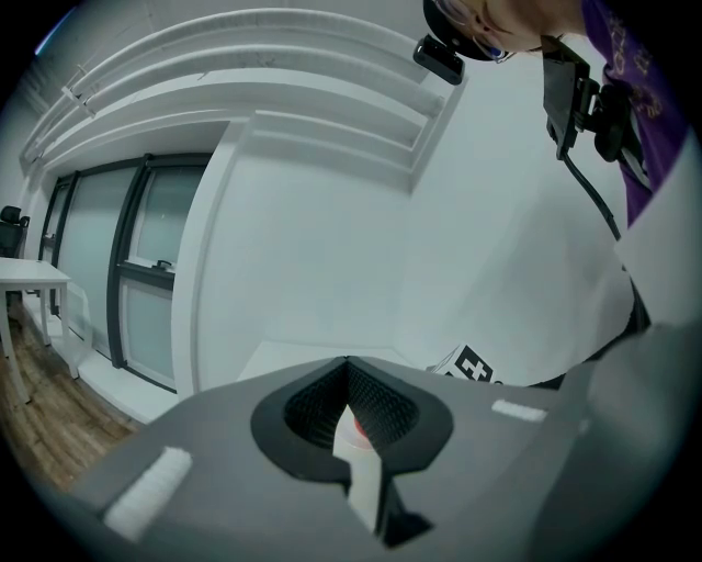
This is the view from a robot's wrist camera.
### I'd like the distance from the camera to the point at (448, 296). [centimetres] Leave out the unit.
52.3

### Tell me how far into the scene the point at (420, 345) sits, measured from the camera. [centimetres] Leave out the unit.
60.1

### what is distance of the point at (375, 178) to the camera
[centimetres] Leave out the unit.
79.5

### Please report the distance between the lens and the point at (344, 340). [centimetres] Leave out the unit.
74.7

